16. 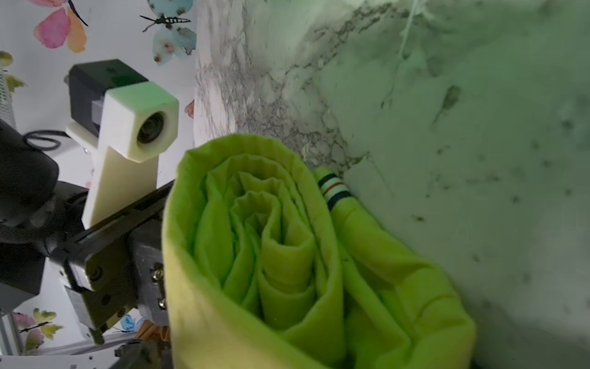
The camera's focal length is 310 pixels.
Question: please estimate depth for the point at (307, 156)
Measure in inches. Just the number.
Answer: 7.1

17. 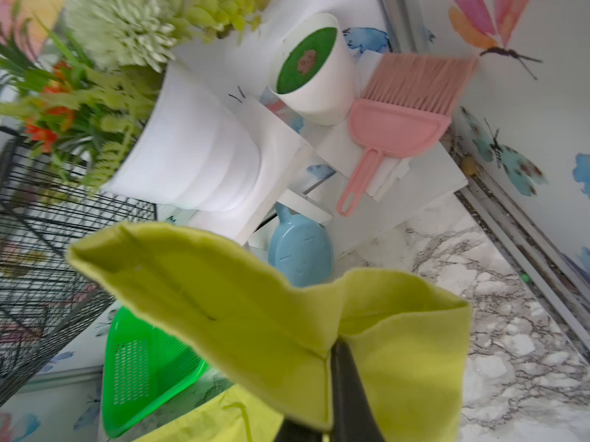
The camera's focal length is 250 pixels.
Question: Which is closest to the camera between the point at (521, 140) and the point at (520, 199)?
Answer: point at (521, 140)

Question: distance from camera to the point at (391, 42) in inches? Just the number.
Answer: 12.9

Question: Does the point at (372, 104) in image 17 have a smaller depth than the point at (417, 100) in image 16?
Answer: no

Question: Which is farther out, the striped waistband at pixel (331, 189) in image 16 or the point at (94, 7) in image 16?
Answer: point at (94, 7) in image 16

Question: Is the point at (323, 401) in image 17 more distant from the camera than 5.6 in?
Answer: no

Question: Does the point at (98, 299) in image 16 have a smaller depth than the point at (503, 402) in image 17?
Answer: yes

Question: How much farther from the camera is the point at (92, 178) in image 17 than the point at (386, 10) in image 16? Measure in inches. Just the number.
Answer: 2.4

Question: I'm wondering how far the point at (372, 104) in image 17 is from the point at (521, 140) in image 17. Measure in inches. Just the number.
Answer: 6.3

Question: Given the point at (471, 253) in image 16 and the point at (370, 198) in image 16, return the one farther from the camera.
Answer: point at (370, 198) in image 16

